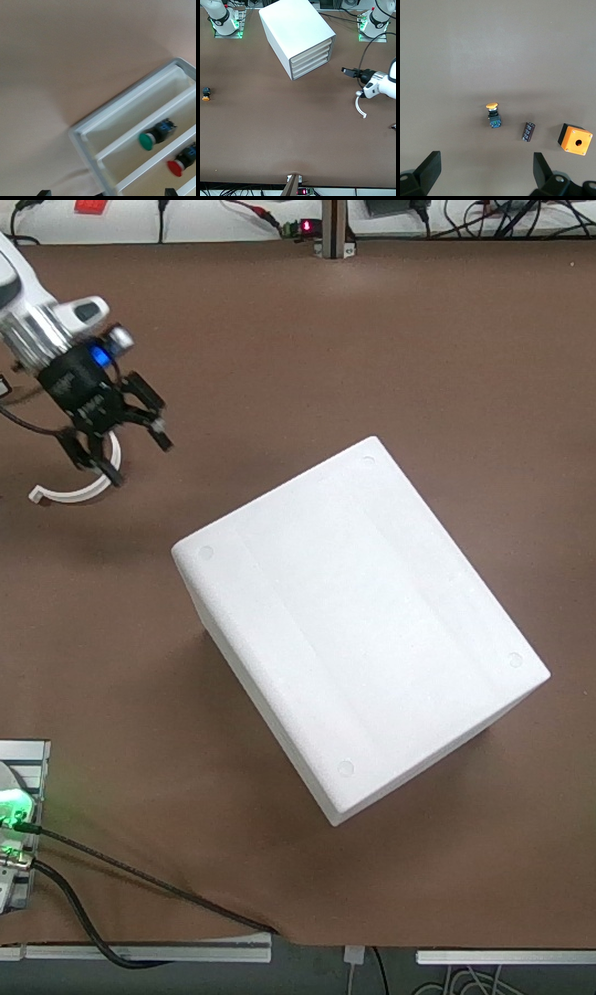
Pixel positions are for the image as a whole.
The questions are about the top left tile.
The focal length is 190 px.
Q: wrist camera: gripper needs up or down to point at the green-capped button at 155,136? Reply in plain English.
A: Up, in the image.
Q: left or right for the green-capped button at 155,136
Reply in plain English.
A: Right!
